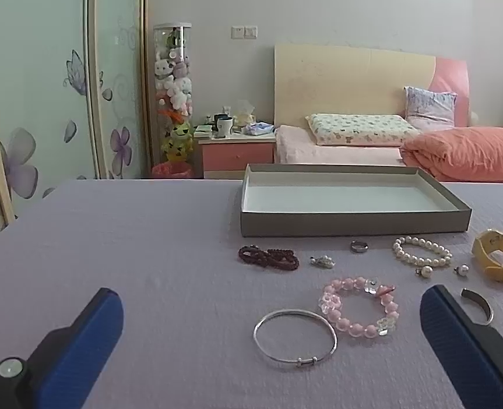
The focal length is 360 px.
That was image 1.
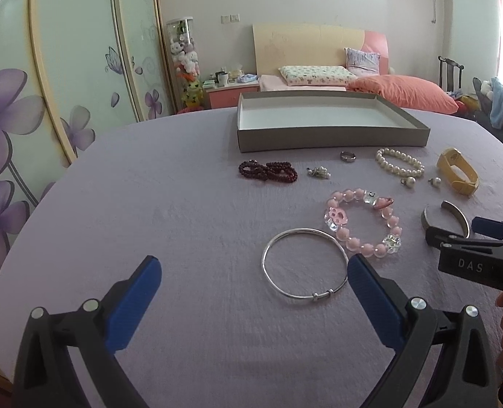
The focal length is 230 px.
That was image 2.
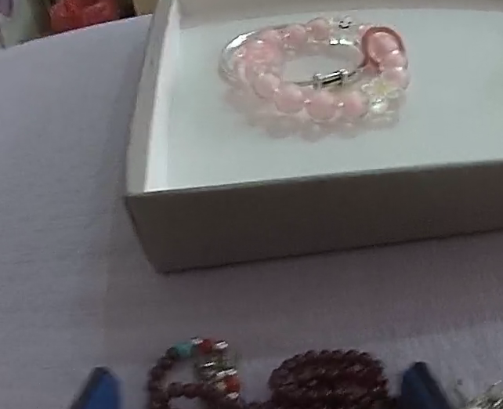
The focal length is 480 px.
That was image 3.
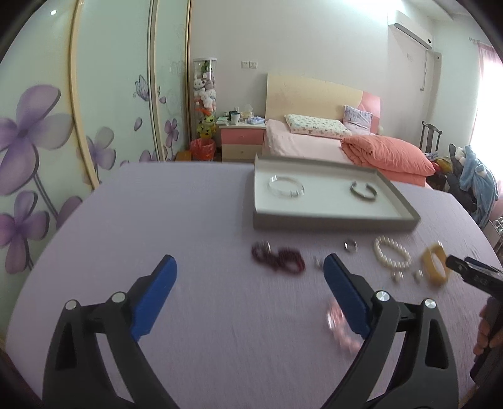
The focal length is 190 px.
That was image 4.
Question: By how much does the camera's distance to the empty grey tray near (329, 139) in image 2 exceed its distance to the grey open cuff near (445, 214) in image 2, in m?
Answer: 0.11

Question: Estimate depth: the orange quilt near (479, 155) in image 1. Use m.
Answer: 1.25

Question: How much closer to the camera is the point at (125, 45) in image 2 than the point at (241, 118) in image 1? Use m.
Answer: 1.31

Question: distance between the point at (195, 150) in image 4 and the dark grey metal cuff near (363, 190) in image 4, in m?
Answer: 1.71

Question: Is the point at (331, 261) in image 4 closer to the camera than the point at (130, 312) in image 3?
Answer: Yes.

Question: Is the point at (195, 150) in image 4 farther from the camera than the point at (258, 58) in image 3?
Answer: Yes.

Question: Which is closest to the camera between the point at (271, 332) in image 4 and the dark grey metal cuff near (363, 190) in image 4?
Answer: point at (271, 332) in image 4

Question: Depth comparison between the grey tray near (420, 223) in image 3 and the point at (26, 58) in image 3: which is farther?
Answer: point at (26, 58) in image 3

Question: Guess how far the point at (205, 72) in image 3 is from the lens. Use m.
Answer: 0.23

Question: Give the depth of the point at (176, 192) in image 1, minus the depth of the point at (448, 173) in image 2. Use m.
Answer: 0.38

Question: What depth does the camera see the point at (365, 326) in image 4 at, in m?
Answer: 0.06

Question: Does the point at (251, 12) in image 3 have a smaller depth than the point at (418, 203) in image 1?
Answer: Yes.

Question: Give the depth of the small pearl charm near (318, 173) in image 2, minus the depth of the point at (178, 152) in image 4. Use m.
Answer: -1.56

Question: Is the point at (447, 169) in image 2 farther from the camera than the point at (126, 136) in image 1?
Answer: No.

